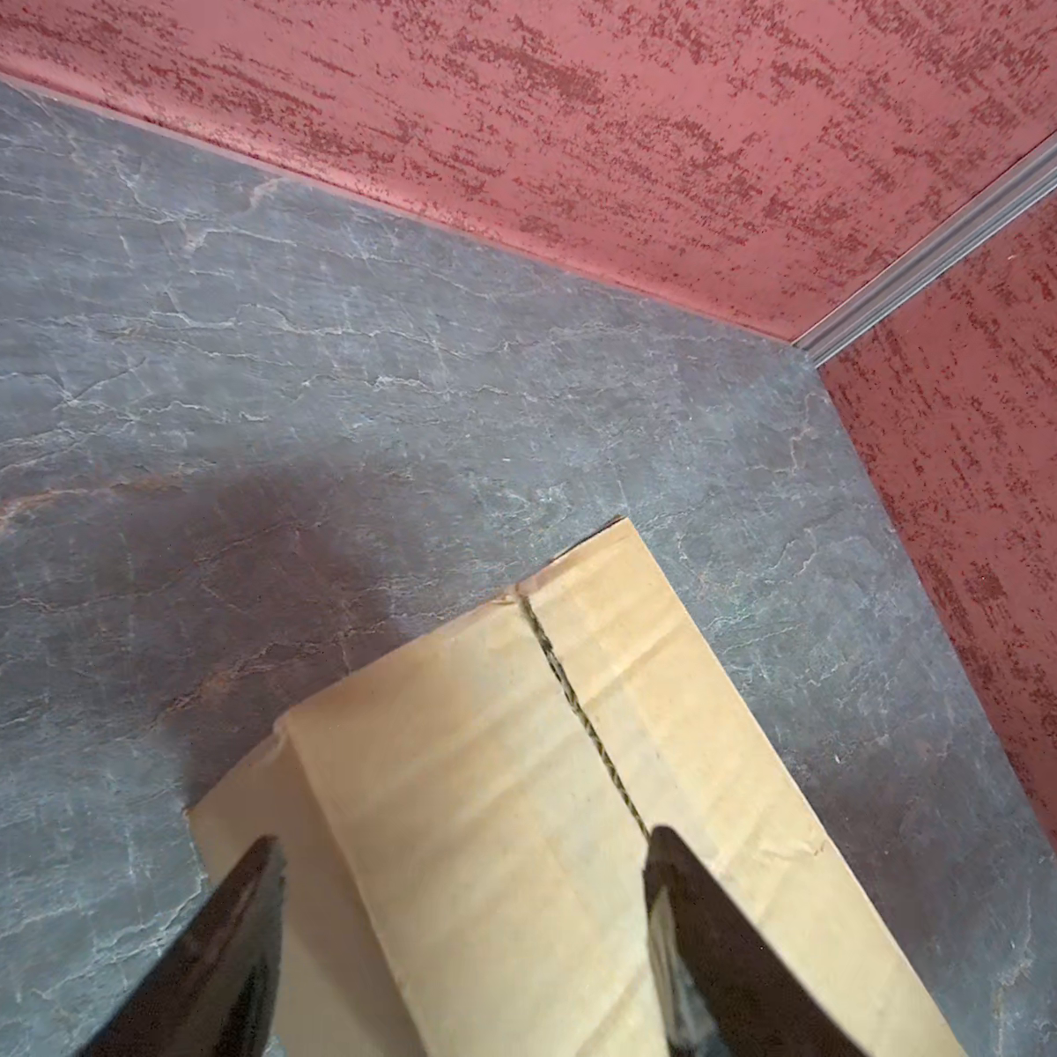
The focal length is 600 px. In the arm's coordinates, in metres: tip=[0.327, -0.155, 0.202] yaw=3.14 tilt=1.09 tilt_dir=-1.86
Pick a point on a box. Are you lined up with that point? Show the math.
Box: at (463, 787)
Where the gripper would land if lowered vertically: (387, 879)
Offset right in the image ~ 0.016 m
Offset up in the image ~ 0.017 m
Image right, in the arm's axes = (cos(yaw), sin(yaw)) = (cos(3.14), sin(3.14)) = (-1.000, 0.002)
Image up, in the arm's axes = (-sin(yaw), cos(yaw)) = (-0.002, -1.000)
Move = offset right * image right + offset up * image up = 0.016 * (-1.000, 0.002) + 0.017 * (-0.002, -1.000) = (-0.016, -0.017) m
New position = tip + move = (0.327, -0.155) + (-0.016, -0.017) = (0.311, -0.172) m
Distance to move = sqrt((-0.016)**2 + (-0.017)**2) = 0.023 m
Lined up (within 0.02 m)? 0.023 >= 0.02, so no
